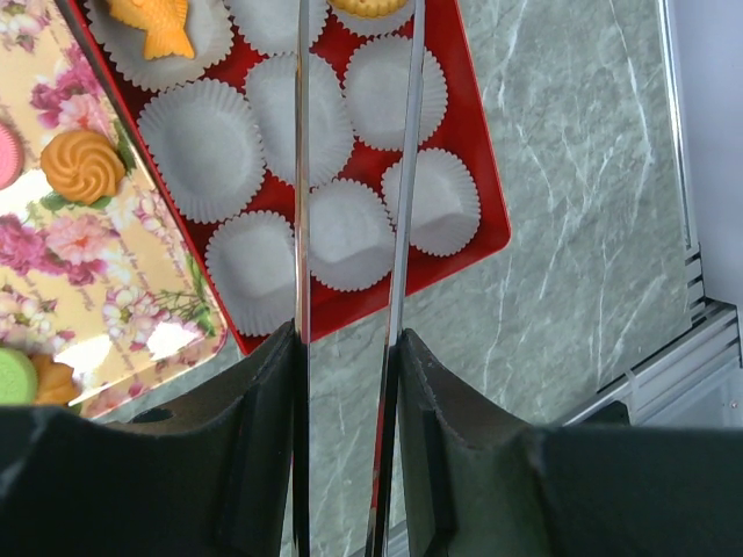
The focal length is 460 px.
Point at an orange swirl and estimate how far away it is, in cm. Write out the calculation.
Position in the image: (81, 165)
Opposite edges: (51, 186), (112, 148)
Span in pixels = √((112 - 51)² + (186 - 148)²) = 72 px
Actual span ≈ 4.0 cm
Depth = focal length · actual span / span in pixels = 460 · 4.0 / 72 = 25.6 cm
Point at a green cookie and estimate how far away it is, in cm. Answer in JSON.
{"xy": [19, 382], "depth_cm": 26.2}
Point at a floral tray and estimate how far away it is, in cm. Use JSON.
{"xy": [105, 290], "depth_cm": 28.8}
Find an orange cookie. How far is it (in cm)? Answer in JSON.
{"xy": [58, 389], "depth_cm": 28.4}
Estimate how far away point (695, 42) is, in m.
0.436
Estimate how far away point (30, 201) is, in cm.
26.2
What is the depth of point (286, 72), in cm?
28.3
